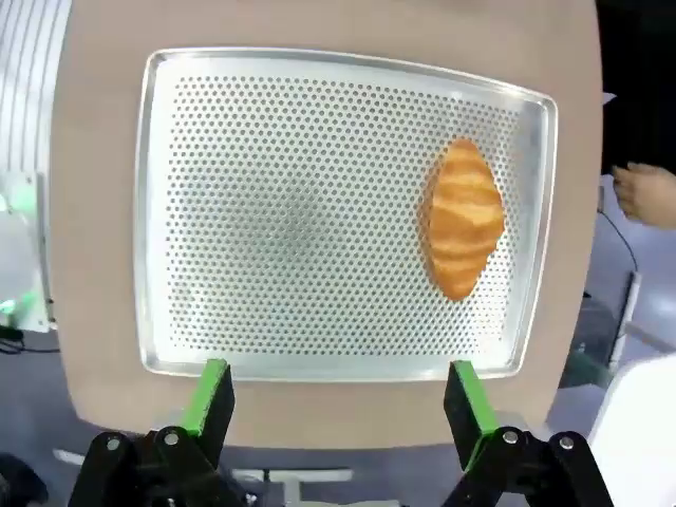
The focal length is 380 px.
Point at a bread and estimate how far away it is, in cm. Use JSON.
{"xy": [466, 210], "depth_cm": 30.5}
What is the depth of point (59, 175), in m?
0.30
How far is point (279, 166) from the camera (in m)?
0.33
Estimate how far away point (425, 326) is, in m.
0.37
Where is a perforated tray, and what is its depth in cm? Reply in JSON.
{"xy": [285, 161], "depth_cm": 32.5}
